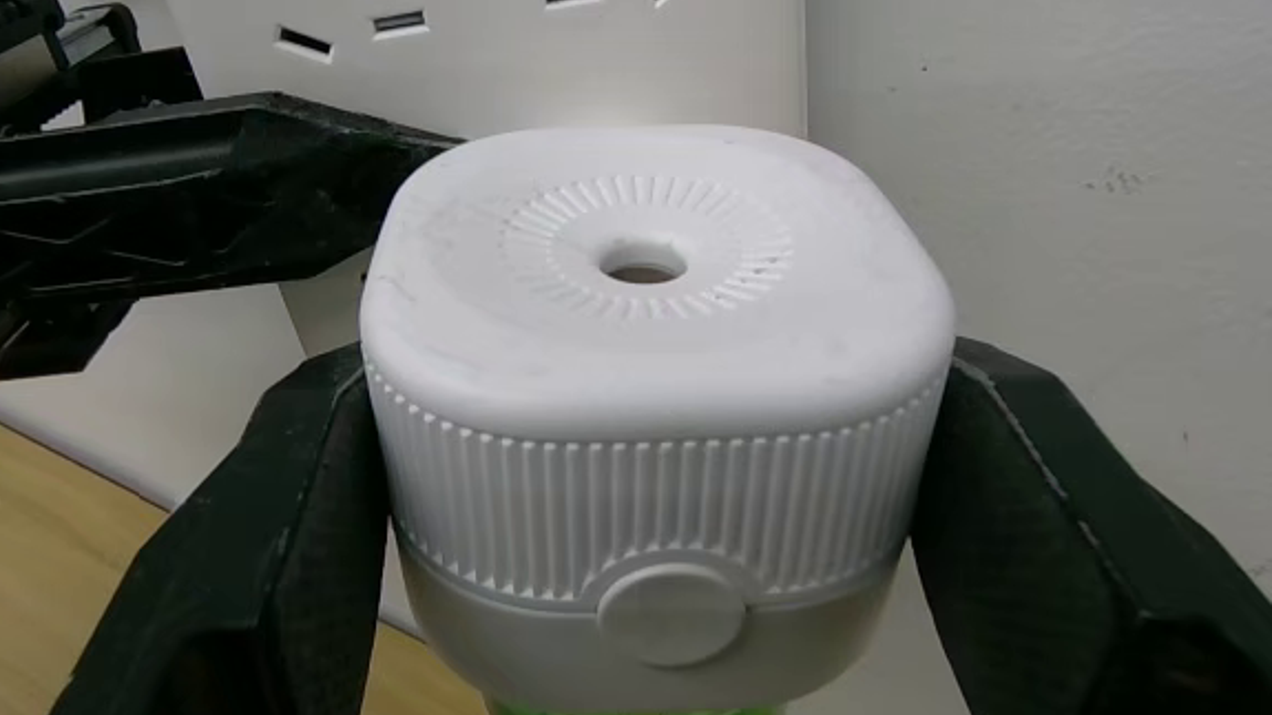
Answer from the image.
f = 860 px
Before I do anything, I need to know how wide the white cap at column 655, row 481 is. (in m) My estimate is 0.050 metres.
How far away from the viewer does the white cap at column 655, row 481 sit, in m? The white cap at column 655, row 481 sits about 0.071 metres away.
